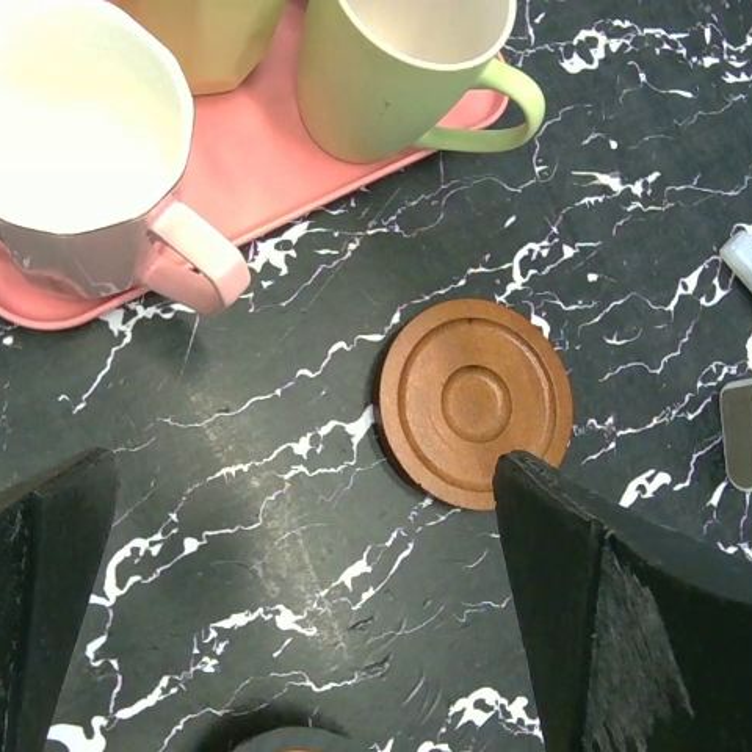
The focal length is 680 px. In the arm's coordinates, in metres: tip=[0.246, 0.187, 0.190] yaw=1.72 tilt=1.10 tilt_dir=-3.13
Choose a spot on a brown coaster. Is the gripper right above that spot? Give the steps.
Brown coaster: pixel (475, 403)
Where the gripper would land: (218, 500)
Error right in the picture ≈ 0.131 m
Error up in the picture ≈ 0.050 m
Picture right, in the arm's axes = (cos(yaw), sin(yaw)) = (cos(1.72), sin(1.72)) = (-0.149, 0.989)
Picture up, in the arm's axes = (-sin(yaw), cos(yaw)) = (-0.989, -0.149)
Move = error right × picture right + error up × picture up = 0.131 × (-0.149, 0.989) + 0.050 × (-0.989, -0.149) = (-0.069, 0.122) m
New position = tip + move = (0.246, 0.187) + (-0.069, 0.122) = (0.177, 0.309) m
Distance to move = √((-0.069)² + 0.122²) = 0.140 m
Lined up (within 0.02 m)? 0.140 ≥ 0.02, so no
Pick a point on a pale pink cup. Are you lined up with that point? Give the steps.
Pale pink cup: pixel (50, 101)
Where the gripper would land: (218, 500)
Error right in the picture ≈ -0.068 m
Error up in the picture ≈ 0.124 m
Picture right, in the arm's axes = (cos(yaw), sin(yaw)) = (cos(1.72), sin(1.72)) = (-0.149, 0.989)
Picture up, in the arm's axes = (-sin(yaw), cos(yaw)) = (-0.989, -0.149)
Move = error right × picture right + error up × picture up = -0.068 × (-0.149, 0.989) + 0.124 × (-0.989, -0.149) = (-0.113, -0.086) m
New position = tip + move = (0.246, 0.187) + (-0.113, -0.086) = (0.133, 0.101) m
Distance to move = √((-0.113)² + (-0.086)²) = 0.142 m
Lined up (within 0.02 m)? 0.142 ≥ 0.02, so no
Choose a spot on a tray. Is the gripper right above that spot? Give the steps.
Tray: pixel (263, 176)
Where the gripper would land: (218, 500)
Error right in the picture ≈ 0.018 m
Error up in the picture ≈ 0.162 m
Picture right, in the arm's axes = (cos(yaw), sin(yaw)) = (cos(1.72), sin(1.72)) = (-0.149, 0.989)
Picture up, in the arm's axes = (-sin(yaw), cos(yaw)) = (-0.989, -0.149)
Move = error right × picture right + error up × picture up = 0.018 × (-0.149, 0.989) + 0.162 × (-0.989, -0.149) = (-0.163, -0.006) m
New position = tip + move = (0.246, 0.187) + (-0.163, -0.006) = (0.083, 0.181) m
Distance to move = √((-0.163)² + (-0.006)²) = 0.163 m
Lined up (within 0.02 m)? 0.163 ≥ 0.02, so no
